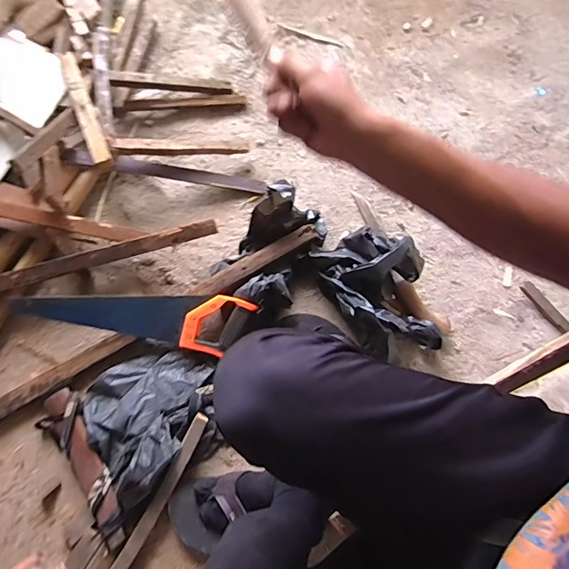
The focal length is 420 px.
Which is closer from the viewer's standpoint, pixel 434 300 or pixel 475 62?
pixel 434 300

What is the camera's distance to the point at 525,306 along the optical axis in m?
0.891

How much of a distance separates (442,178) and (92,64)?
0.936 m

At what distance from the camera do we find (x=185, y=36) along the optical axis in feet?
3.594

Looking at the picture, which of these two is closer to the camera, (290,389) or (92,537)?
(290,389)

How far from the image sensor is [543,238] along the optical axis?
1.233 ft

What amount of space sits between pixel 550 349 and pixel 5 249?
3.145 feet

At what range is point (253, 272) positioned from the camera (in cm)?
82.9

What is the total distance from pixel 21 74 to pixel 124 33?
27.7 centimetres

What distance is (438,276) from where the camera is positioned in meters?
0.907

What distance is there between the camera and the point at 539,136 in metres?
0.995

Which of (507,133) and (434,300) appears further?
(507,133)

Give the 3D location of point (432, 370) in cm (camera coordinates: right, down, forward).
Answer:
(29.2, 17.0, 83.4)

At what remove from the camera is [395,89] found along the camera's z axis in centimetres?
104.9

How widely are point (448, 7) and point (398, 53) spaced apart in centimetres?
19.5

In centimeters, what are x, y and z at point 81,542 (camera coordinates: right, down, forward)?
(-34.3, 43.5, 71.0)

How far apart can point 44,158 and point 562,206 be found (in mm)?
842

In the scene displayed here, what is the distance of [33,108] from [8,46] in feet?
0.533

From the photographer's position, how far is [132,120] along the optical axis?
1022 millimetres

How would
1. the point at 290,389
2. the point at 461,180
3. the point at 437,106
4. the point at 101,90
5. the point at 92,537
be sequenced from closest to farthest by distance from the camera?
the point at 290,389, the point at 461,180, the point at 92,537, the point at 101,90, the point at 437,106

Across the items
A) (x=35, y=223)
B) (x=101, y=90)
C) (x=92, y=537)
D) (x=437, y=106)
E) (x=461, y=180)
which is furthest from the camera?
(x=437, y=106)

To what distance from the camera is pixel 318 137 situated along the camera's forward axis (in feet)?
1.379

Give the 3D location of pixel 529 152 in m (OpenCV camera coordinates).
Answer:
(0.575, -0.309, 0.988)
